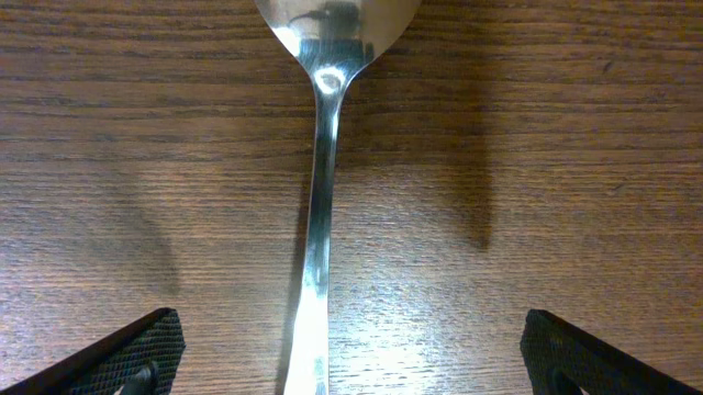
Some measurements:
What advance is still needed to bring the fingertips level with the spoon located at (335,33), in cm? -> about 1.5cm
